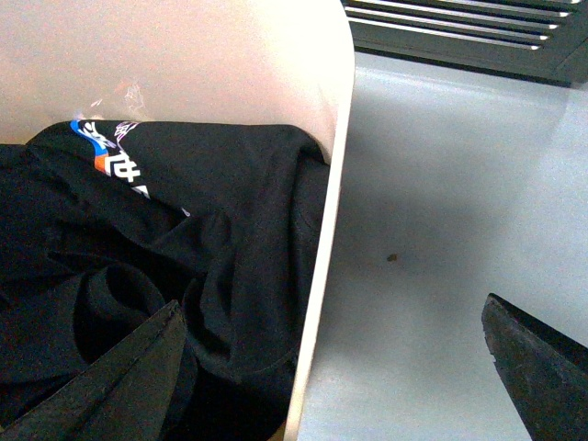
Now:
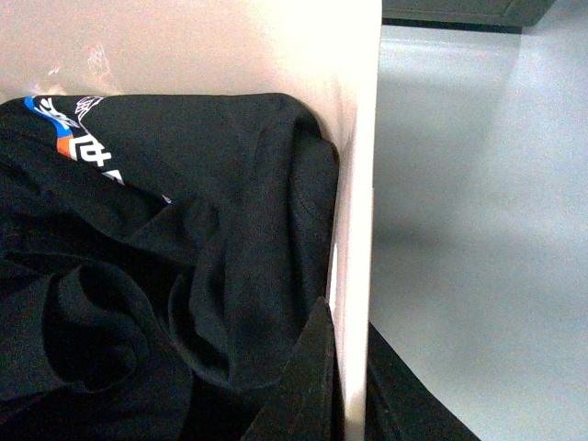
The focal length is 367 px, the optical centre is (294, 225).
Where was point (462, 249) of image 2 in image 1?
[489, 302]
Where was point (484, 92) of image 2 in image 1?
[527, 144]
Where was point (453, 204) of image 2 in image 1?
[484, 255]
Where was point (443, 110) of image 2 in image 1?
[482, 158]
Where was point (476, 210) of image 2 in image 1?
[507, 264]
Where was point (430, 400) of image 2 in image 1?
on the gripper
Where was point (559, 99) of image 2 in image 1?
out of view
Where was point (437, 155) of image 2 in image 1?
[472, 204]
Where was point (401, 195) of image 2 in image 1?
[432, 240]
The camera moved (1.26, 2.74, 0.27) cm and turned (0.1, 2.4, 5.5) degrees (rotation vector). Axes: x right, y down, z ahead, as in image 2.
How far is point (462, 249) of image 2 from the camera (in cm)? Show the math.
Same point in image 1: (489, 302)
Lens distortion: small
With the camera's turn undone = (489, 302) rotated by (-0.1, -2.4, -5.5) degrees = (476, 283)
Shift in y = 283 - 249 = 34 px
Pixels from centre = 283 - 225 = 58 px
Depth = (focal length * move down - pixels from centre * move ahead) / shift = (367 * 2.74 - 58 * 0.27) / 34 = (1005.58 - 15.66) / 34 = 989.92 / 34 = 29.1 cm
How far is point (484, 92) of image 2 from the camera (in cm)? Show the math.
Same point in image 1: (527, 144)
Lens distortion: small
With the camera's turn undone = (527, 144) rotated by (-0.1, -2.4, -5.5) degrees = (497, 126)
Shift in y = 126 - 92 = 34 px
Pixels from centre = 126 - 225 = -99 px
Depth = (focal length * move down - pixels from centre * move ahead) / shift = (367 * 2.74 - (-99) * 0.27) / 34 = (1005.58 - (-26.73)) / 34 = 1032.31 / 34 = 30.4 cm
